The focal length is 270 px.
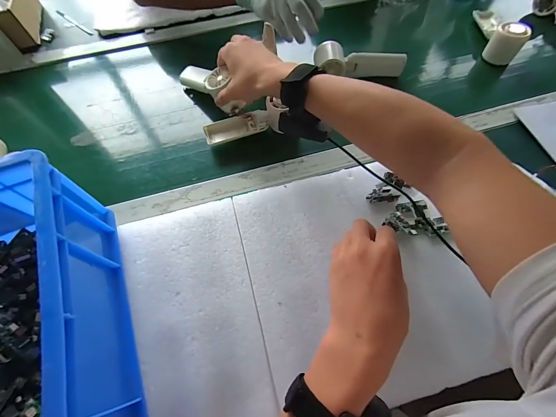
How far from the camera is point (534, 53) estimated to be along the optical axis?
22.16 inches

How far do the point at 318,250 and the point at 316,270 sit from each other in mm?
25

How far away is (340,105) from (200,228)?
225 millimetres

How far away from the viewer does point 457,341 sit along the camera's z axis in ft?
0.920

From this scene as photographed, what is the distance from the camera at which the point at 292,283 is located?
325mm

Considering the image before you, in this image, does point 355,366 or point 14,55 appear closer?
point 355,366

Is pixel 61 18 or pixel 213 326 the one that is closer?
pixel 213 326

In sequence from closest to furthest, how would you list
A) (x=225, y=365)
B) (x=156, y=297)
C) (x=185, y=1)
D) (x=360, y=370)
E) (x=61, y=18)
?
(x=360, y=370) < (x=225, y=365) < (x=156, y=297) < (x=185, y=1) < (x=61, y=18)

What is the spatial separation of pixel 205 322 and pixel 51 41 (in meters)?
0.746

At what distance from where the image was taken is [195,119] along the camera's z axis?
508 millimetres

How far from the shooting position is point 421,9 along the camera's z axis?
2.703 ft

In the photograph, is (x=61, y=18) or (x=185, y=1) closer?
(x=185, y=1)

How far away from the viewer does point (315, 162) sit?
17.53 inches

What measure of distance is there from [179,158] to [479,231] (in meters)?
0.421

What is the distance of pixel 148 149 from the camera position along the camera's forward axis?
1.555ft

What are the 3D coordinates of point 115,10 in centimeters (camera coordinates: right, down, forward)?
(-40.0, -48.7, 67.3)

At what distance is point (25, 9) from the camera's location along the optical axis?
610mm

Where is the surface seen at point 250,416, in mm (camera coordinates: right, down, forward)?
(-27, 204, 269)

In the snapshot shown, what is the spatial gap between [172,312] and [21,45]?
2.293ft

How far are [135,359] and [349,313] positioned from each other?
0.754 ft

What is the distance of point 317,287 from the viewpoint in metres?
0.320

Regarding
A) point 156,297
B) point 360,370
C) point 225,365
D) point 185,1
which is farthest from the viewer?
point 185,1

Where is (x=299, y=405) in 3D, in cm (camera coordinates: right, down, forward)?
(1.7, 15.6, 21.6)
